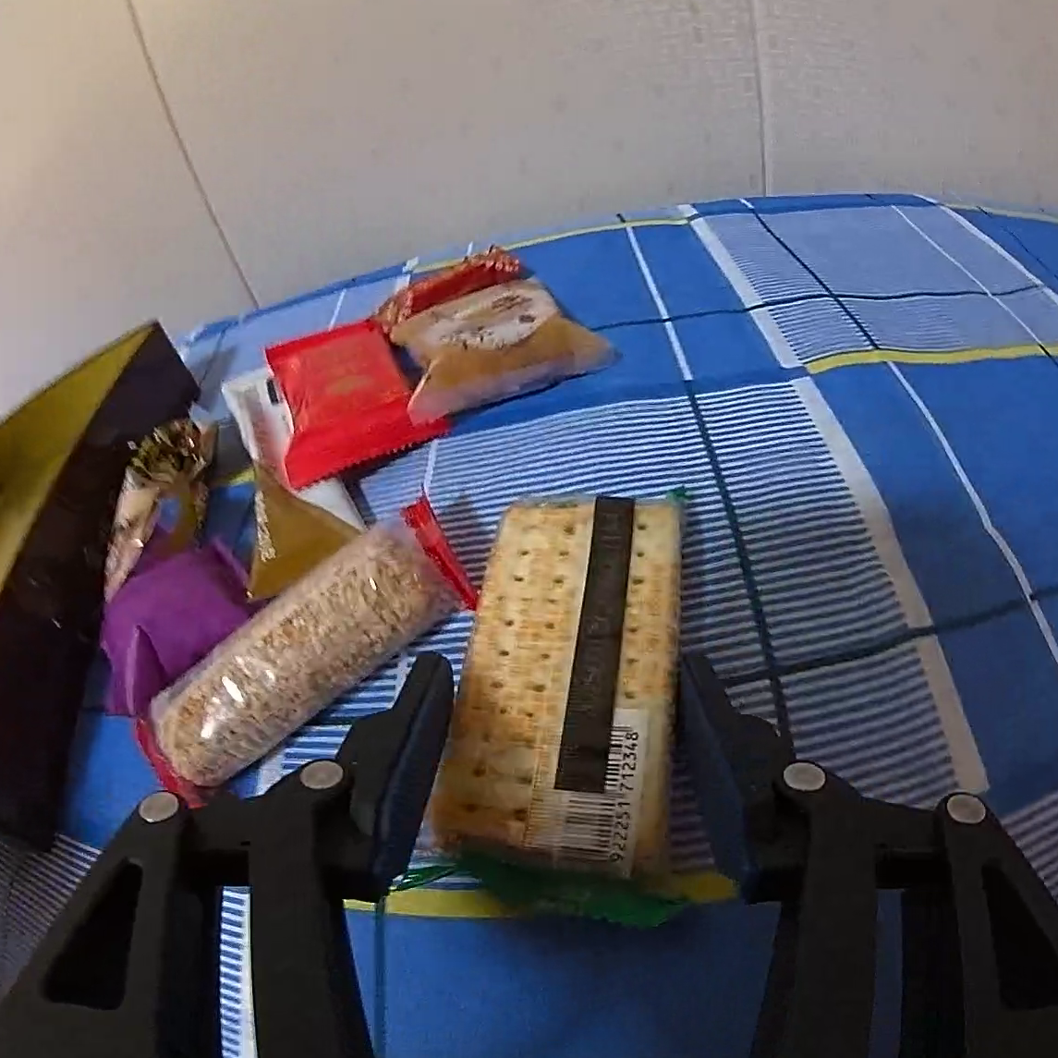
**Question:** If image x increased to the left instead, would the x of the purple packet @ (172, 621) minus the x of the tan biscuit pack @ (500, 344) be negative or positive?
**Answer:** positive

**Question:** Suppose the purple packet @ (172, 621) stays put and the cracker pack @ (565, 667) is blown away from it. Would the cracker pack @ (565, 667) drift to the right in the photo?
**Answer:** yes

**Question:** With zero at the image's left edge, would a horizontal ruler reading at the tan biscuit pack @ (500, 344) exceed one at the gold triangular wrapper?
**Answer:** yes

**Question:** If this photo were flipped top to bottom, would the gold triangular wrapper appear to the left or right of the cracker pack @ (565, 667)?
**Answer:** left

